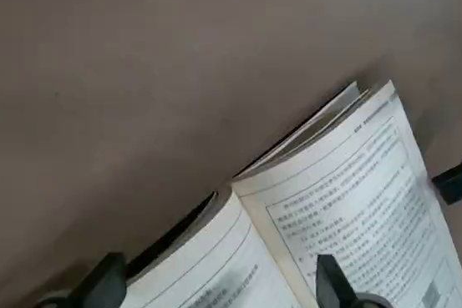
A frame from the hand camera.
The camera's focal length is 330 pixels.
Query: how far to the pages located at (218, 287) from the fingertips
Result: 18 mm
